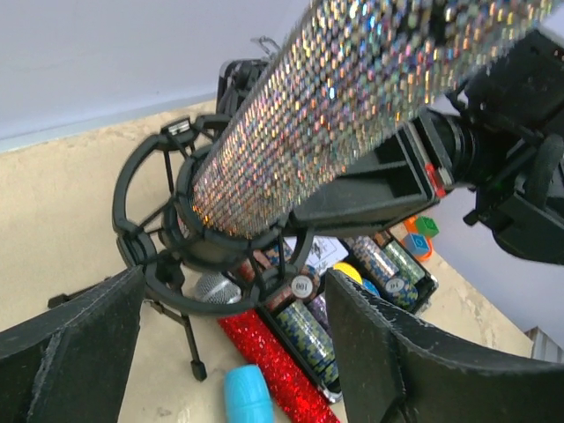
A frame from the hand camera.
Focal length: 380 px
Give me the side offset to the silver-glitter microphone @ 376,55, measured from the fingertips.
3.6 centimeters to the right

how far till the fingertips are even with the silver-glitter microphone @ 376,55
~0.5 centimeters

